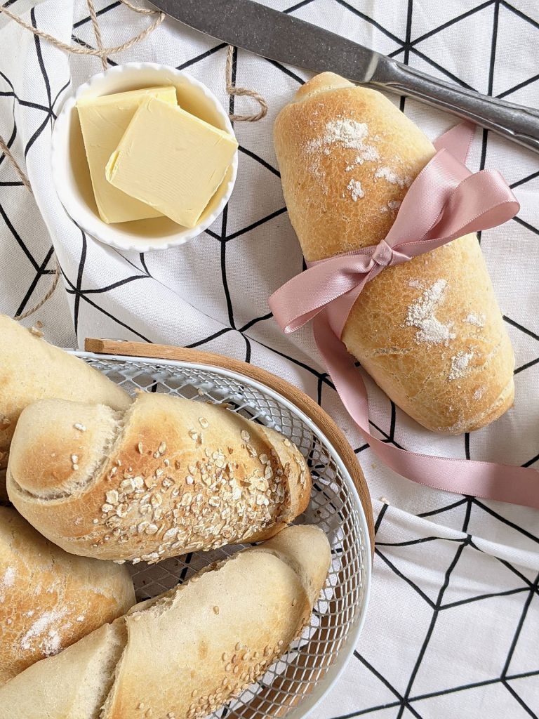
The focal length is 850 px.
Work out how far the butter slice near (107, 140) is from the camera's viewpoint. In inches, please.
Answer: 13.2 in
How much distance separates the camera from pixel (438, 284) in inches?
Answer: 12.7 in
Estimate the camera's range to pixel (376, 402). In inches, please.
Answer: 14.3 in
How far off is the white ceramic bowl from whoever took this picture in inches?
Answer: 13.7 in
